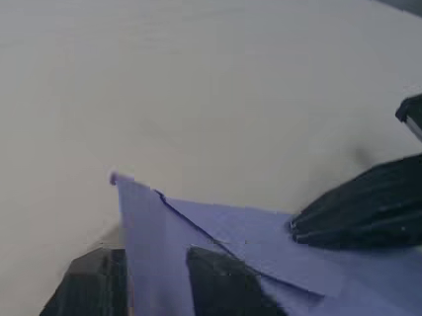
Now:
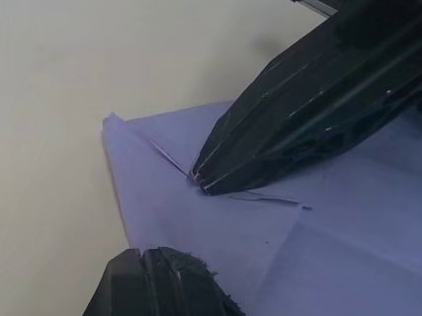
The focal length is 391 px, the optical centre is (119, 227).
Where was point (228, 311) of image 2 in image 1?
on the gripper
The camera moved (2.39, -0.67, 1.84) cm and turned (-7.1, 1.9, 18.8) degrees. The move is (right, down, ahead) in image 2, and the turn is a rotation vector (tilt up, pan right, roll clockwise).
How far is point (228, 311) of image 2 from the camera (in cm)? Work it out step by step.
Match in image 1: it moves with the camera, so can't triangulate
Estimated depth ~ 6.7 cm
